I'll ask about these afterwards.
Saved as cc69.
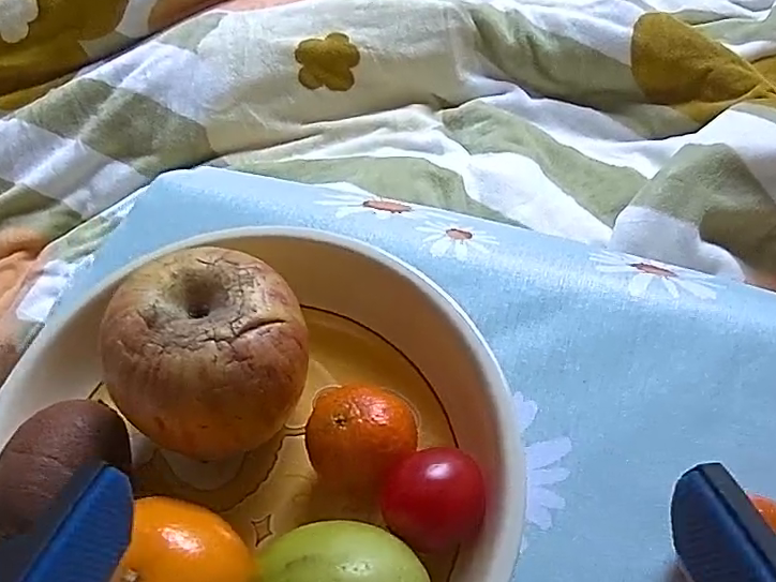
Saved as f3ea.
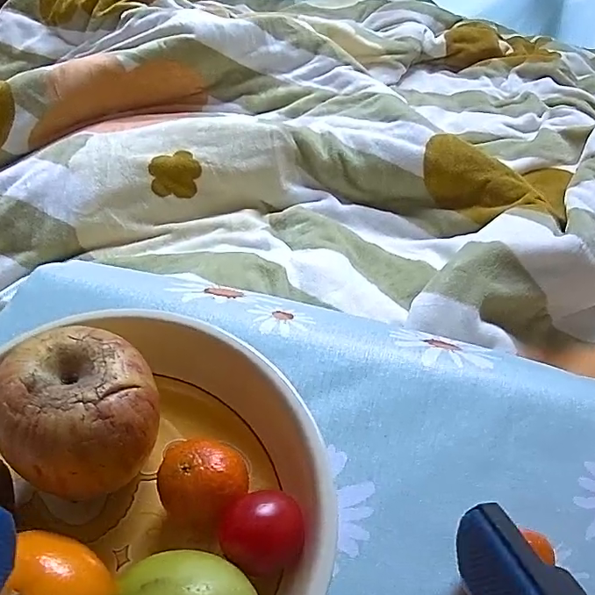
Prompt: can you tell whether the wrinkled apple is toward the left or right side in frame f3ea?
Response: Left.

